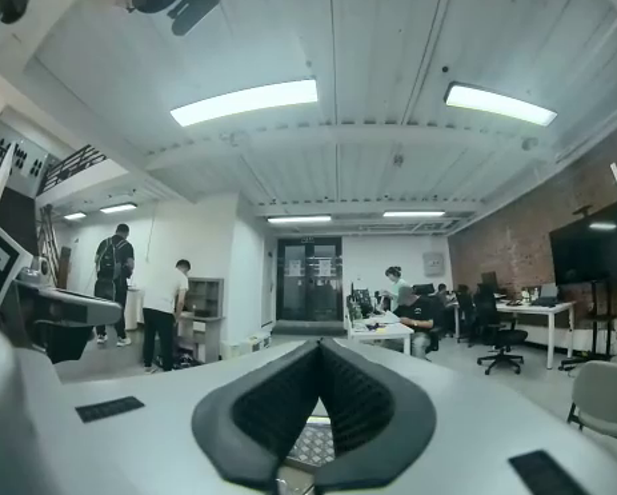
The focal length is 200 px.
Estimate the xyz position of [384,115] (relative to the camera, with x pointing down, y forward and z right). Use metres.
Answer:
(-1.397, 1.798, 0.790)

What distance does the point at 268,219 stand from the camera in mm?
3807

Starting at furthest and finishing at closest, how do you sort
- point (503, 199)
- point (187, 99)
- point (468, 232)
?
point (468, 232)
point (503, 199)
point (187, 99)

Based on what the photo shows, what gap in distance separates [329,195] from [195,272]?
109.76 inches

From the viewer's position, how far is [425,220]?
4.17 meters

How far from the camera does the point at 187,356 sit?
2.44 m

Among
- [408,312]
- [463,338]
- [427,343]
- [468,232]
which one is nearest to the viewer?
[427,343]

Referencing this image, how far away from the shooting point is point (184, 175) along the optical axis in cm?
294.8

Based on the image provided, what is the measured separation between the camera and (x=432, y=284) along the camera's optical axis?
2509 millimetres

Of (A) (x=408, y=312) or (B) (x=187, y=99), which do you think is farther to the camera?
(A) (x=408, y=312)

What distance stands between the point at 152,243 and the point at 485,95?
5.20 meters

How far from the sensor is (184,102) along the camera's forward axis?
159.5cm

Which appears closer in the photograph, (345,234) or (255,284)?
(255,284)

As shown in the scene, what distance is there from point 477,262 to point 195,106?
17.639ft

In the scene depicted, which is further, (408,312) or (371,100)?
(408,312)

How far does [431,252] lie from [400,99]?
413.0 cm

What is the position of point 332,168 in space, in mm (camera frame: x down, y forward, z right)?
(-1175, 2858, 350)

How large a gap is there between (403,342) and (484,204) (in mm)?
3681

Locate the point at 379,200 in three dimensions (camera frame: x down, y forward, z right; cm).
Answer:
(-94.8, 387.0, 143.1)

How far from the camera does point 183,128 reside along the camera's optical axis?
1.96 meters

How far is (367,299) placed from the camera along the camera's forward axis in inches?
115.77

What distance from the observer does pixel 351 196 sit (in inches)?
147.45

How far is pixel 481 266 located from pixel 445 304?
1159mm
